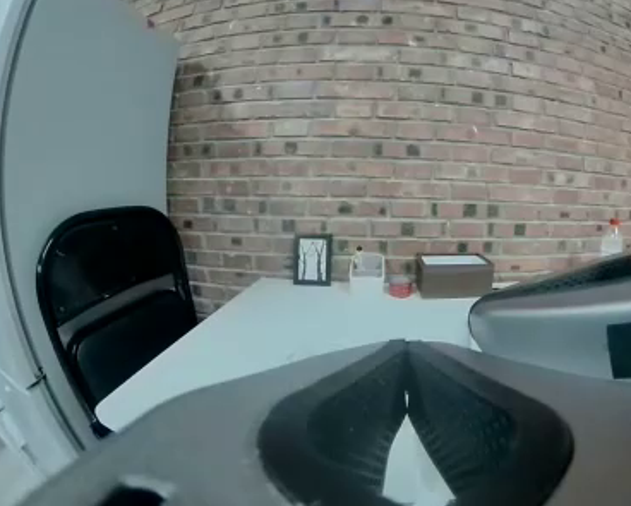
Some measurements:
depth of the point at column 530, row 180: 585 mm
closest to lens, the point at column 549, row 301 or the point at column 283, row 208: the point at column 549, row 301
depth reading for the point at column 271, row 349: 503 mm
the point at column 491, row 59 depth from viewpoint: 522 mm
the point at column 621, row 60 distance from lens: 340 mm
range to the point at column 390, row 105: 647 mm
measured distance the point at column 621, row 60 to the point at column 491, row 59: 618 mm
